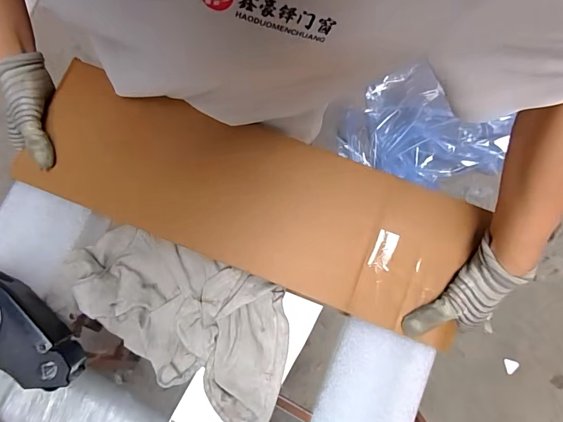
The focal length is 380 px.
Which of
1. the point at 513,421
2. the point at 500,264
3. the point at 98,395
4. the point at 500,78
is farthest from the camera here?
the point at 513,421

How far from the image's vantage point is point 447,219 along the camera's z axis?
1.467 ft

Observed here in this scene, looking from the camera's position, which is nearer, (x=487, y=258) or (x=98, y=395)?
(x=487, y=258)

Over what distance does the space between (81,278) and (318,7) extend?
36.3 centimetres

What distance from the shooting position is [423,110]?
146.9 centimetres

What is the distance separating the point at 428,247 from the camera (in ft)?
1.441

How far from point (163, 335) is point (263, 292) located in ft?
0.391

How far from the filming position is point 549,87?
27.3 centimetres

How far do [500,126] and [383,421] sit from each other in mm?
1378

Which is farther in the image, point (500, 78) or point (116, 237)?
point (116, 237)

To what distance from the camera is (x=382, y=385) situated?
41.3cm

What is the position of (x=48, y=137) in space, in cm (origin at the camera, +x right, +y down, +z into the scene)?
(-26.9, -8.5, 42.4)

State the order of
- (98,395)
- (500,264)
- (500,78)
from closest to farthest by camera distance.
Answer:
(500,78), (500,264), (98,395)

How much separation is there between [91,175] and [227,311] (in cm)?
22.0

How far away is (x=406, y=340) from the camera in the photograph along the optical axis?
16.49 inches

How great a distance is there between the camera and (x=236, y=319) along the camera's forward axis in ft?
1.381

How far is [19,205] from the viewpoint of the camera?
1.386ft

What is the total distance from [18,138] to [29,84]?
0.065m

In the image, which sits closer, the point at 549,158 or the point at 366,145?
the point at 549,158

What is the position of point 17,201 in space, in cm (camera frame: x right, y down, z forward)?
(-30.6, -1.1, 42.3)

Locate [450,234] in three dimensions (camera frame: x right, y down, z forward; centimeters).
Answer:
(19.1, 2.7, 44.4)

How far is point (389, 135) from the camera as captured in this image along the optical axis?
1.416m

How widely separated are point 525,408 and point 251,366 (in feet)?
4.270
